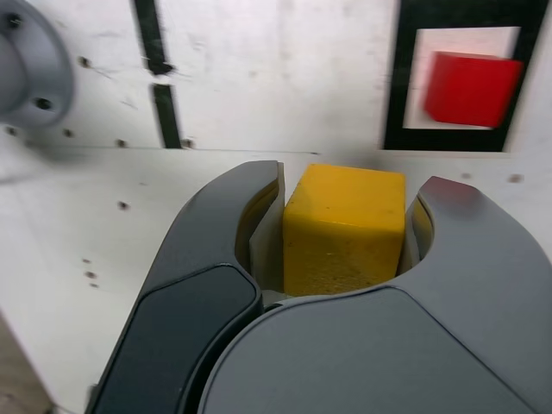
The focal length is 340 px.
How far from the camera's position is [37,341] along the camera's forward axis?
472 mm

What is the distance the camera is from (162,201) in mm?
328

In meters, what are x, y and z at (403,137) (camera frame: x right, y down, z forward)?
(0.103, -0.055, 0.265)

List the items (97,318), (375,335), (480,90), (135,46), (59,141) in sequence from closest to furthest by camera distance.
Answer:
1. (375,335)
2. (480,90)
3. (135,46)
4. (59,141)
5. (97,318)

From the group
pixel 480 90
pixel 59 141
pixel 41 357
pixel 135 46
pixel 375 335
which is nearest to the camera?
pixel 375 335

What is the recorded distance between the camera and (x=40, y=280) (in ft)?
1.349

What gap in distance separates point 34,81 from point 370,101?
27.3cm

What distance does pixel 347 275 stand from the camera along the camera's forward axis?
11.1cm

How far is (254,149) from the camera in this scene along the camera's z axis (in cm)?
28.9

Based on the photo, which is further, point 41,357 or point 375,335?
point 41,357

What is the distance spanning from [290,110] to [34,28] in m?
0.207

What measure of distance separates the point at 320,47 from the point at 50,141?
262 mm

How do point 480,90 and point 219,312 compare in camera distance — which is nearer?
point 219,312

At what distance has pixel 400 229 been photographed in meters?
0.100

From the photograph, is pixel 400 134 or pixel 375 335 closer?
pixel 375 335

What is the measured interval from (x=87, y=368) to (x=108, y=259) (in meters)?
0.224

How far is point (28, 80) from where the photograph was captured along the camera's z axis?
27.3 cm

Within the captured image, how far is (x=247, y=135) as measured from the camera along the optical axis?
0.930 ft

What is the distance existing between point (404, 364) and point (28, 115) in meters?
0.350

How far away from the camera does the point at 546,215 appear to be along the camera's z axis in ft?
0.909

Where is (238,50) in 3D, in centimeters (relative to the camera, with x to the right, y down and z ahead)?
(-2.6, -11.8, 25.2)

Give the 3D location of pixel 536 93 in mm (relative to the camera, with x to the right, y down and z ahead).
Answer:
(186, -81, 236)

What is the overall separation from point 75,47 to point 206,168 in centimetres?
14.2
